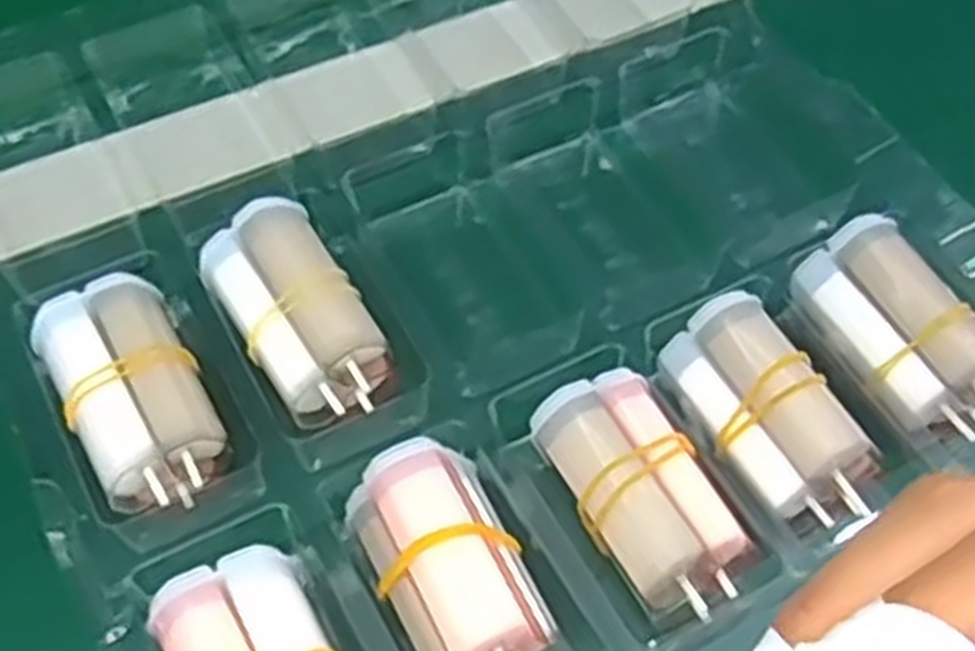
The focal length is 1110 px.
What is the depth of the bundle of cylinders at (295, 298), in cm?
33.3
